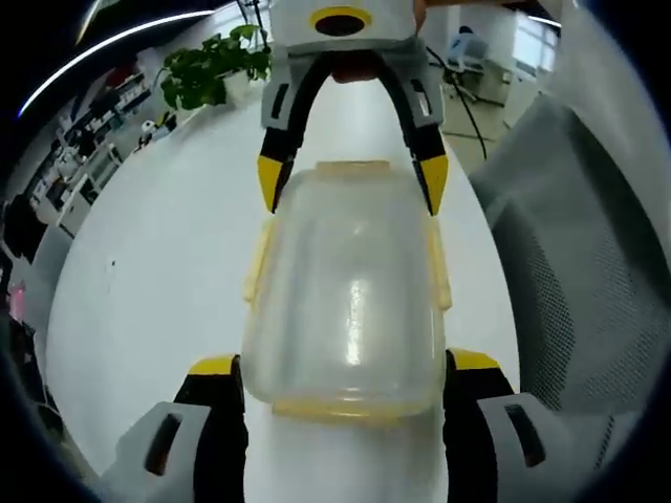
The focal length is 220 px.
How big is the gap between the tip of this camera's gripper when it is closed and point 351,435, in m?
0.093

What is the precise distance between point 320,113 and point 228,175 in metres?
0.231

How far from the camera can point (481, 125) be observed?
1858mm

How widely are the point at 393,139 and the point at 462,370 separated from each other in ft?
1.093

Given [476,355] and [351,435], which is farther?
[351,435]

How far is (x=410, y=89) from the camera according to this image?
0.115 meters

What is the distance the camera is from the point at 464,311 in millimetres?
174

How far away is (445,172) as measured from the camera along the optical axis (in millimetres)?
145

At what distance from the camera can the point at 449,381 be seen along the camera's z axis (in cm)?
8.8

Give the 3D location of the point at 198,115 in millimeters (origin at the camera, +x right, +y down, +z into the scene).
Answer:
(-527, -505, 580)

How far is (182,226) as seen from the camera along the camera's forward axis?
26.5 centimetres

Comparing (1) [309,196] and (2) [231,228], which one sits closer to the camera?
(1) [309,196]

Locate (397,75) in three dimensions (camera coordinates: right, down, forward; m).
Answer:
(0.038, -0.117, 0.110)

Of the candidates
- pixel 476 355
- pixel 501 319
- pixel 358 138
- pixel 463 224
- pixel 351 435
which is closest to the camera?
pixel 476 355

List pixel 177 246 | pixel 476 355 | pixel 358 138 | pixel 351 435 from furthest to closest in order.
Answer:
1. pixel 358 138
2. pixel 177 246
3. pixel 351 435
4. pixel 476 355

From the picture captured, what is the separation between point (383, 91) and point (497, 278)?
20.50 inches

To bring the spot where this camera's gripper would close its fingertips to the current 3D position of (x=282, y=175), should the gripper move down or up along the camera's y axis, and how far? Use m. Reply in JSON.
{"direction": "up", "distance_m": 0.111}

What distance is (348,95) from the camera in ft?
1.470

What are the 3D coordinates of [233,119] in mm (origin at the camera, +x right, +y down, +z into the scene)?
(-284, -349, 460)

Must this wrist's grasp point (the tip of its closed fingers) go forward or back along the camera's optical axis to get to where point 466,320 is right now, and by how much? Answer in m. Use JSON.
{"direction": "forward", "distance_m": 0.045}

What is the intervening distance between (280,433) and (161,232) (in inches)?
12.81

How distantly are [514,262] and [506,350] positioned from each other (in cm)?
10.9

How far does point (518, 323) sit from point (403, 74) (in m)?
0.261

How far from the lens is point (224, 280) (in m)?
0.213

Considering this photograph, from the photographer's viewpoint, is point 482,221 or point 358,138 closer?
point 482,221

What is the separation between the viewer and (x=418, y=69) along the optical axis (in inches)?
4.09

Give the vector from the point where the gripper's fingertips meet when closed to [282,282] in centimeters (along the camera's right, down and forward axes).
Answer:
(-5.1, -2.3, 7.2)
